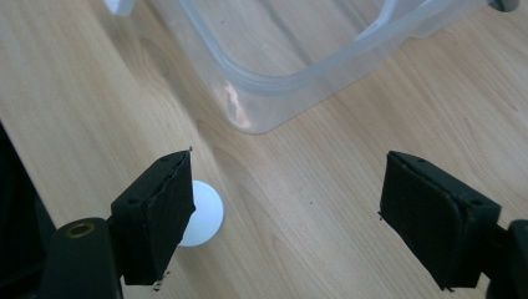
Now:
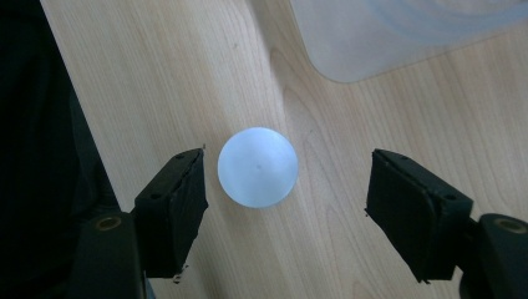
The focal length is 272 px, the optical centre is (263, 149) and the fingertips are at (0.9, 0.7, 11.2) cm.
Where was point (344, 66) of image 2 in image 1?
[256, 120]
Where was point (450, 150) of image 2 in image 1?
[361, 165]
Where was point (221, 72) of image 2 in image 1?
[160, 148]
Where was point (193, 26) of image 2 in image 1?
[132, 118]
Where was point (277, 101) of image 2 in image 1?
[210, 160]
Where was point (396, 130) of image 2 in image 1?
[313, 160]
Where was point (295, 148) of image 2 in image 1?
[231, 194]
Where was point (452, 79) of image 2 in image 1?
[344, 111]
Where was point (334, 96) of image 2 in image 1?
[255, 145]
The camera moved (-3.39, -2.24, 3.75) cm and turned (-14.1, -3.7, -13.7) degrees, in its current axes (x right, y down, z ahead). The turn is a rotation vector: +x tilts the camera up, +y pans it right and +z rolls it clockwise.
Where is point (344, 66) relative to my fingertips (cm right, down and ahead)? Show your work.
Same point in image 1: (256, 120)
Lens distortion: small
With the camera's turn undone = (256, 120) rotated by (14.1, 3.7, 13.7) degrees = (289, 51)
Parallax in x = 289 - 344 = -55 px
Pixels from centre = 289 - 263 = 26 px
Depth = (focal length · move right - pixels from centre · move ahead) / parallax = (272 · (-3.39) - 26 · 3.75) / (-55) = (-922.08 - 97.5) / (-55) = -1019.58 / (-55) = 18.5 cm
Right of the camera = (x - centre x) · depth / focal length = (344 - 263) · 18.5 / 272 = 5.5 cm
Down from the camera = (y - centre y) · depth / focal length = (66 - 149) · 18.5 / 272 = -5.6 cm
Offset = (right, down, depth) - fingertips = (5.5, -5.6, 18.5) - (0.9, 0.7, 11.2) = (4.6, -6.3, 7.3) cm
Would the fingertips close on that exact spot? no
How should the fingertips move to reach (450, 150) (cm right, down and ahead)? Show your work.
Same point in image 1: (361, 165)
Lens distortion: small
With the camera's turn undone = (361, 165) rotated by (14.1, 3.7, 13.7) degrees = (383, 124)
Parallax in x = 383 - 450 = -67 px
Pixels from centre = 383 - 263 = 120 px
Depth = (focal length · move right - pixels from centre · move ahead) / parallax = (272 · (-3.39) - 120 · 3.75) / (-67) = (-922.08 - 450) / (-67) = -1372.08 / (-67) = 20.5 cm
Right of the camera ≈ 14.3 cm
Down from the camera ≈ 0.1 cm
Offset = (right, down, depth) - fingertips = (14.3, 0.1, 20.5) - (0.9, 0.7, 11.2) = (13.4, -0.6, 9.3) cm
Would the fingertips close on that exact spot? no
